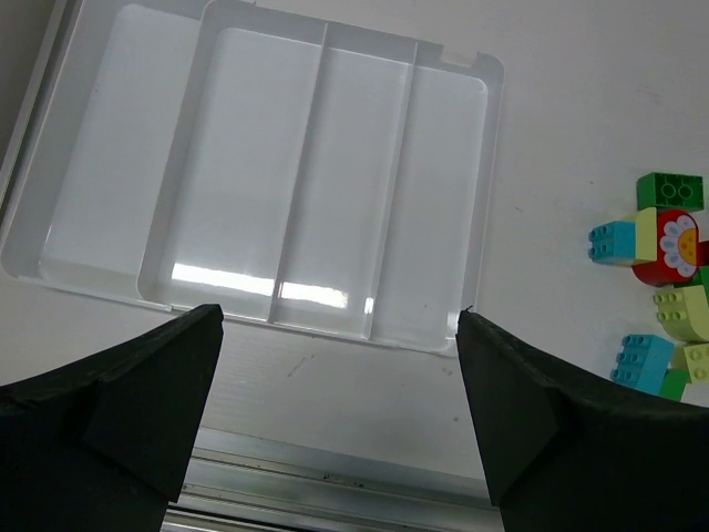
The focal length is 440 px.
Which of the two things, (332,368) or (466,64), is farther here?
(466,64)

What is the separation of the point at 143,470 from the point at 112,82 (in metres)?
0.40

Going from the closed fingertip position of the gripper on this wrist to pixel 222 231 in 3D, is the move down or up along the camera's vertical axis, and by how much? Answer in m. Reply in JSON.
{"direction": "up", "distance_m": 0.050}

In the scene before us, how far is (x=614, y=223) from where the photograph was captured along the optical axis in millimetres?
367

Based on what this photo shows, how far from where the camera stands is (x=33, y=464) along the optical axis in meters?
0.06

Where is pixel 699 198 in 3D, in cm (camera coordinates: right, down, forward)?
(31.0, -6.4, 38.6)

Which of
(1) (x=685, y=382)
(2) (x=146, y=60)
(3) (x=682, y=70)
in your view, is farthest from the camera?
(3) (x=682, y=70)

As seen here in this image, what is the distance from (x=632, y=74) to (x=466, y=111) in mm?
174

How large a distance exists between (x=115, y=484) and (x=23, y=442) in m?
0.03

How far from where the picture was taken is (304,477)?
36.0cm

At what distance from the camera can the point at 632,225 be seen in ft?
1.21

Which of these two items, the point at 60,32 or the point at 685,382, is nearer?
the point at 685,382

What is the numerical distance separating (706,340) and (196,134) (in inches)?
18.47

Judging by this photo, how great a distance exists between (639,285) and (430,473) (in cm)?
25.4

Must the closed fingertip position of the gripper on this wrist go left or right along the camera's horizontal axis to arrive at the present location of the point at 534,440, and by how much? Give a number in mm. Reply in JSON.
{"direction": "right", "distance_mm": 42}

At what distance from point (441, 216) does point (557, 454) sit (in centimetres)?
32.4

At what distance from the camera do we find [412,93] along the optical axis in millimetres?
402

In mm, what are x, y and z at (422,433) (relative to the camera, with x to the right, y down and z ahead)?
(57, 138, 364)

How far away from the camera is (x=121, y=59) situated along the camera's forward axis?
0.39m

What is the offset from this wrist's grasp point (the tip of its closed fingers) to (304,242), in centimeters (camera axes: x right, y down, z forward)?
(-3.7, -4.1, 22.7)

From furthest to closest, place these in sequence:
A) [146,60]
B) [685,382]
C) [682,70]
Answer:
[682,70] > [146,60] > [685,382]

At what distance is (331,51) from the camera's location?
1.315ft

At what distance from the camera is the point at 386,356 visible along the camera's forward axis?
0.37m

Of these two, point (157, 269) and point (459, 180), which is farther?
point (459, 180)

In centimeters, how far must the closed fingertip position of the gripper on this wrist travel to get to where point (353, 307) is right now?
22.3

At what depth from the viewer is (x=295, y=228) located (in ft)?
1.24

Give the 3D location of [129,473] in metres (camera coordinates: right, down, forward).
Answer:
(-0.047, 0.043, 0.091)
